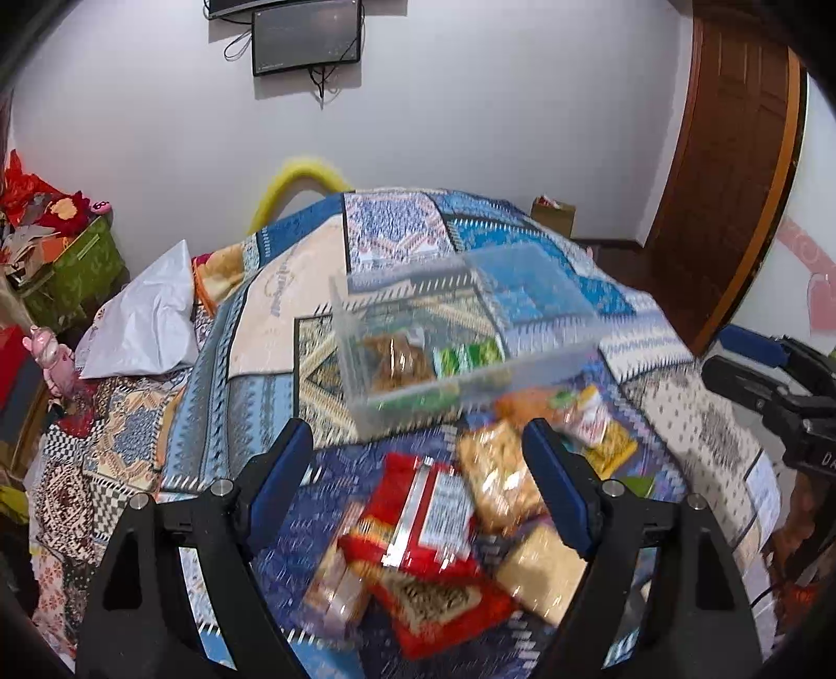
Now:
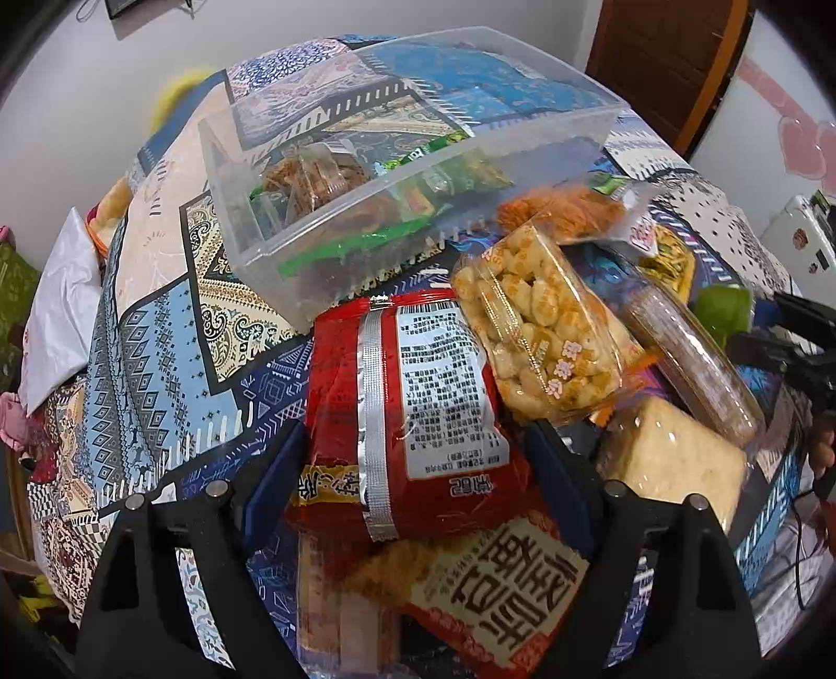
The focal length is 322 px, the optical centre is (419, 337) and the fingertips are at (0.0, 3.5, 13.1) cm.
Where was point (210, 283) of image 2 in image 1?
[309, 386]
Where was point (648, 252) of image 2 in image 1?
[592, 441]
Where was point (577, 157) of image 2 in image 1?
[569, 365]
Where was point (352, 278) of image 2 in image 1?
[402, 419]
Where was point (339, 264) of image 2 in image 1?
[397, 413]
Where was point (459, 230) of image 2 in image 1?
[473, 406]
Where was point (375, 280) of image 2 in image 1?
[414, 424]
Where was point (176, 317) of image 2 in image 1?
[279, 398]
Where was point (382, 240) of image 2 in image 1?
[426, 406]
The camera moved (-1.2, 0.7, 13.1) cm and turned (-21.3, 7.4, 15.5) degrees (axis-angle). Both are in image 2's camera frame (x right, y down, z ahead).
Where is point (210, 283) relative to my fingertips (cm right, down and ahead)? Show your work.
Match in image 1: (309, 386)
Lens distortion: too large to triangulate
Estimated depth ~ 19.5 cm
Right of the camera ~ -15.0 cm
Down from the camera ~ -3.9 cm
Offset = (right, down, depth) - fingertips = (-15.0, -3.9, 19.5) - (0.0, 3.5, 13.1) = (-15.0, -7.4, 6.4) cm
Between the fingers? no
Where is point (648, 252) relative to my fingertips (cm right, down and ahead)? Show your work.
Match in image 1: (592, 441)
Lens distortion: too large to triangulate
Estimated depth ~ 15.8 cm
Right of the camera ~ 14.3 cm
Down from the camera ~ -5.3 cm
Offset = (right, down, depth) - fingertips = (14.3, -5.3, 15.8) - (0.0, 3.5, 13.1) = (14.3, -8.8, 2.7) cm
Between the fingers? no
